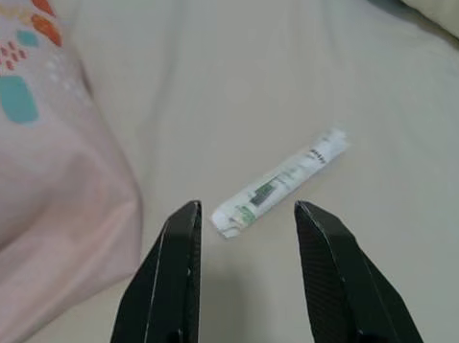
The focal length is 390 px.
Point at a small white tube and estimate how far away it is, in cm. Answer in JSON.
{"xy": [278, 185], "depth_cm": 33.6}
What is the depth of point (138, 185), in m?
0.358
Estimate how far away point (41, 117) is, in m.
0.283
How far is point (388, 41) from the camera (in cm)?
43.9
